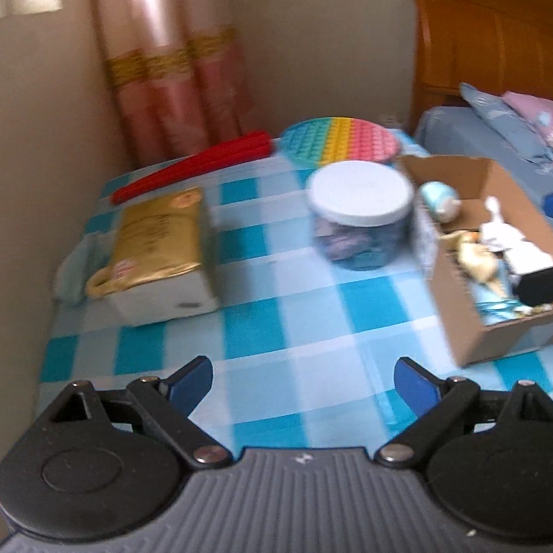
In reality, the white-lidded jar at (x=360, y=202) is 3.4 in wide.
The gold tissue pack at (x=157, y=275) and the white-lidded jar at (x=360, y=202) sit about 7.4 in from each other.
The gold tissue pack at (x=157, y=275) appears at a camera distance of 9.7 in.
